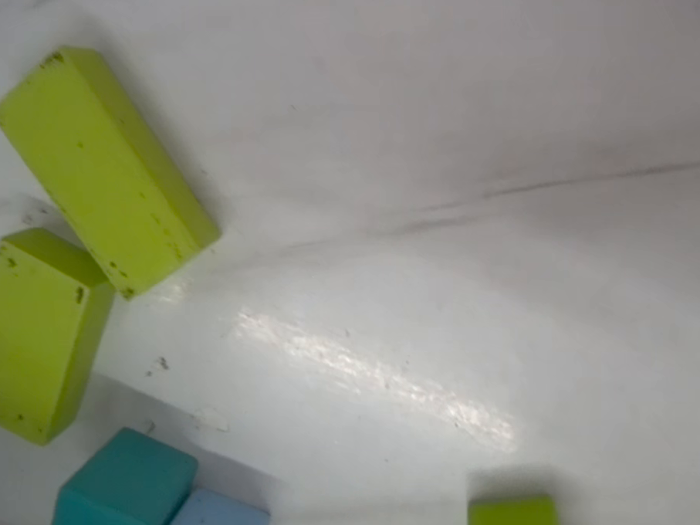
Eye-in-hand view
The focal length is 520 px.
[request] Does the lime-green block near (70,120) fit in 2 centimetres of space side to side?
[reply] no
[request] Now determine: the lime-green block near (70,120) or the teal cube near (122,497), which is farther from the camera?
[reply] the teal cube
